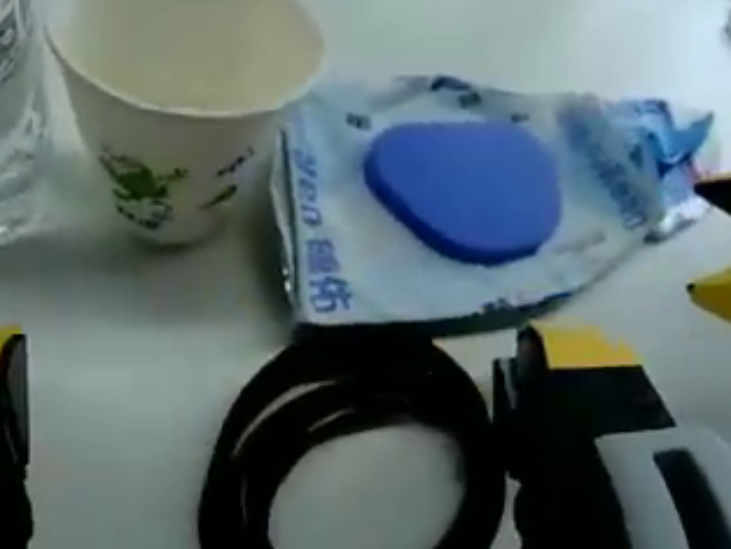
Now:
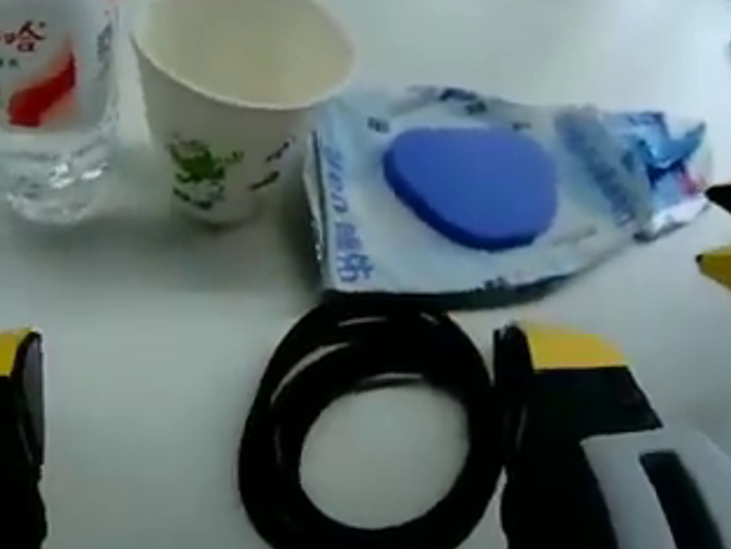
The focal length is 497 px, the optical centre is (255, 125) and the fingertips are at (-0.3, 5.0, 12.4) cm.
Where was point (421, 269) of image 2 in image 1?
[408, 293]
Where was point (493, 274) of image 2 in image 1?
[493, 295]
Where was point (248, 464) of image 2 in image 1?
[209, 523]
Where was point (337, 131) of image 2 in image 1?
[310, 132]
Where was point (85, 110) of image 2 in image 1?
out of view
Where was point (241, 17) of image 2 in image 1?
[193, 0]
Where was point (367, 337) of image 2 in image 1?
[346, 376]
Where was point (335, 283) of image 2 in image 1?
[308, 315]
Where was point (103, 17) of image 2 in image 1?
[1, 7]
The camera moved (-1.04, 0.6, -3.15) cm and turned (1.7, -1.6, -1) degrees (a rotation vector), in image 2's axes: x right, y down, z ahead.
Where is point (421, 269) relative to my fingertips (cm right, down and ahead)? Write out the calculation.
Same point in image 1: (408, 293)
Lens distortion: noticeable, but triangulation still works here
With the camera's turn undone = (408, 293) rotated by (-1.7, 1.6, 1) degrees = (422, 314)
Parallax in y = 314 - 269 = 45 px
Pixels from centre = 314 - 125 = 189 px
Depth = (focal length * move down - pixels from centre * move ahead) / parallax = (497 * 0.6 - 189 * (-3.15)) / 45 = (298.2 - (-595.35)) / 45 = 893.55 / 45 = 19.9 cm
Right of the camera: about 7.1 cm
Down from the camera: about 6.2 cm
Offset = (right, down, depth) - fingertips = (7.1, 6.2, 19.9) - (-0.3, 5.0, 12.4) = (7.4, 1.2, 7.5) cm
Between the fingers? no
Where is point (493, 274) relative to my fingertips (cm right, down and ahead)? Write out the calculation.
Same point in image 1: (493, 295)
Lens distortion: noticeable, but triangulation still works here
With the camera's turn undone = (493, 295) rotated by (-1.7, 1.6, 1) degrees = (510, 319)
Parallax in y = 319 - 274 = 45 px
Pixels from centre = 319 - 125 = 194 px
Depth = (focal length * move down - pixels from centre * move ahead) / parallax = (497 * 0.6 - 194 * (-3.15)) / 45 = (298.2 - (-611.1)) / 45 = 909.3 / 45 = 20.2 cm
Right of the camera: about 10.9 cm
Down from the camera: about 6.8 cm
Offset = (right, down, depth) - fingertips = (10.9, 6.8, 20.2) - (-0.3, 5.0, 12.4) = (11.2, 1.8, 7.8) cm
Between the fingers? no
